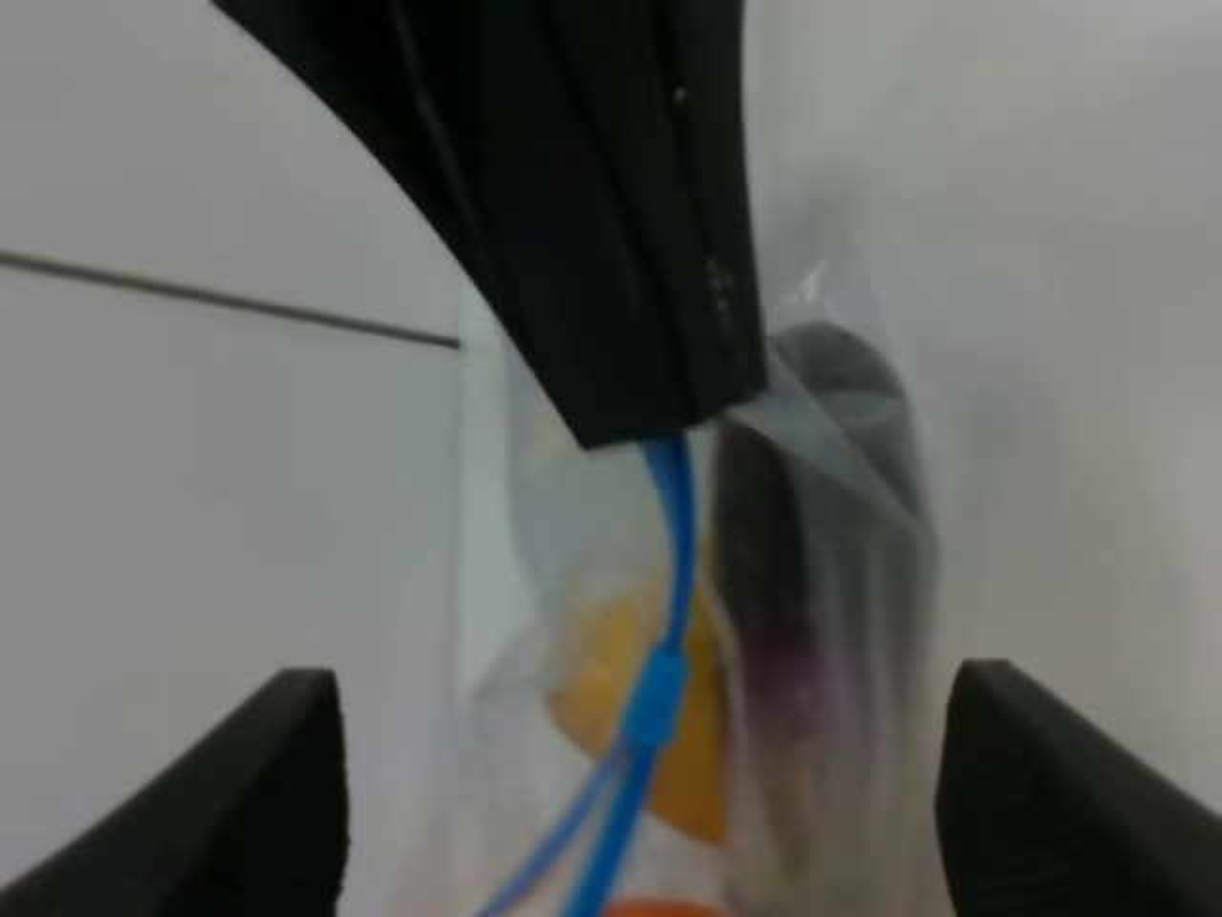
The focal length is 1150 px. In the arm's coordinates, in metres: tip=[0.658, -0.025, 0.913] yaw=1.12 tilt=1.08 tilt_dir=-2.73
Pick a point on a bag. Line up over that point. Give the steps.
Bag: at (841, 480)
Where the gripper would land: (1219, 732)
Offset right in the picture: about -0.076 m
Offset up in the picture: about 0.054 m
Picture right, in the arm's axes = (cos(yaw), sin(yaw)) = (cos(1.12), sin(1.12)) = (0.436, 0.900)
Picture up, in the arm's axes = (-sin(yaw), cos(yaw)) = (-0.900, 0.436)
Move = offset right * picture right + offset up * picture up = -0.076 * (0.436, 0.900) + 0.054 * (-0.900, 0.436) = (-0.082, -0.045) m
Goal = tip + move = (0.658, -0.025) + (-0.082, -0.045) = (0.576, -0.070) m
Distance to move = sqrt((-0.082)^2 + (-0.045)^2) = 0.094 m
Already lined up (within 0.02 m)? 0.094 >= 0.02, so no
